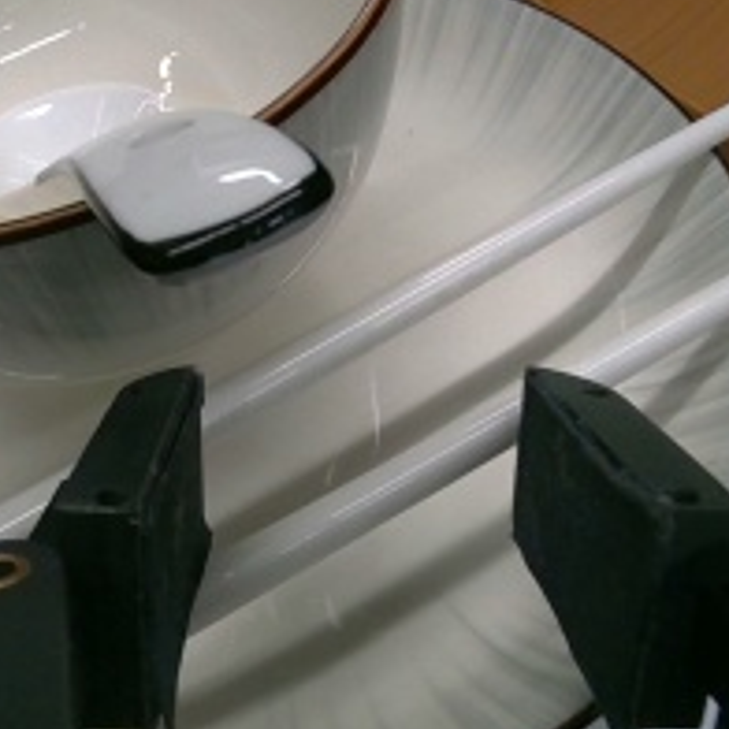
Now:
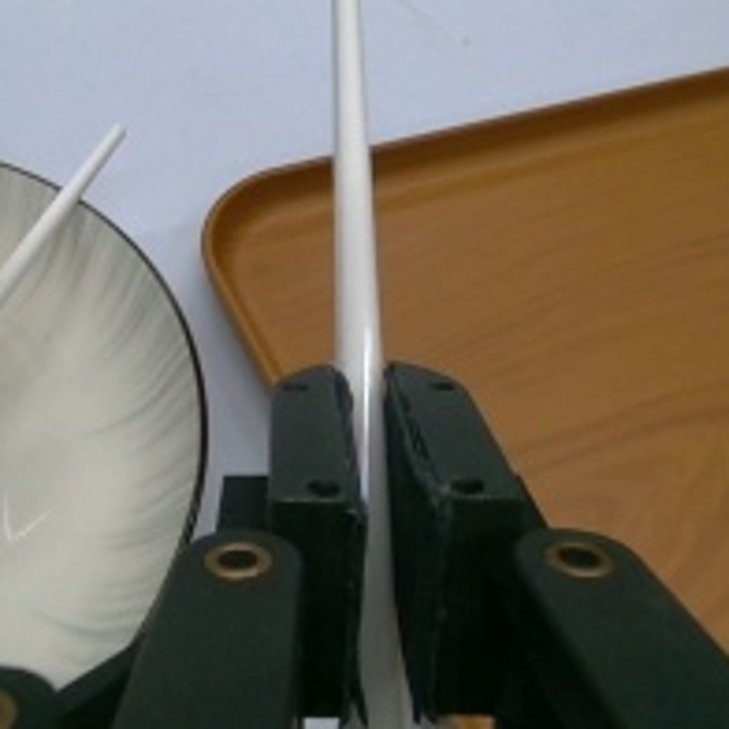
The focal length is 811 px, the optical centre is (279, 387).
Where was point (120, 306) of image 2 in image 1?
[499, 66]
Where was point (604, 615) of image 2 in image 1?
on the gripper
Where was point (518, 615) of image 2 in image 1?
on the gripper
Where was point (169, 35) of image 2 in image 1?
out of view
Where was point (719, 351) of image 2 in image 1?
out of view
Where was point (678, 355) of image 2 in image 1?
out of view
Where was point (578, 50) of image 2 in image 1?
out of view
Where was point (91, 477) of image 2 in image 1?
[537, 247]
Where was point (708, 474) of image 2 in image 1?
out of view
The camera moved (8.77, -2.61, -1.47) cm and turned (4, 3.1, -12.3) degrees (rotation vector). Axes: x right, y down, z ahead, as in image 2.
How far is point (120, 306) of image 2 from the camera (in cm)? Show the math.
Same point in image 1: (499, 66)
Lens distortion: small
Without the rotation = (499, 66) rotated by (-4, -3.1, 12.3) degrees = (503, 181)
Shift in x = 503 - 120 = 383 px
Pixels from centre = 503 - 279 = 224 px
Depth = (focal length * move right - pixels from centre * move ahead) / shift = (811 * 8.77 - 224 * (-1.47)) / 383 = (7112.47 - (-329.28)) / 383 = 7441.75 / 383 = 19.4 cm
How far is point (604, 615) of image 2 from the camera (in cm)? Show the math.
Same point in image 1: it moves with the camera, so can't triangulate
Depth ~ 6.3 cm
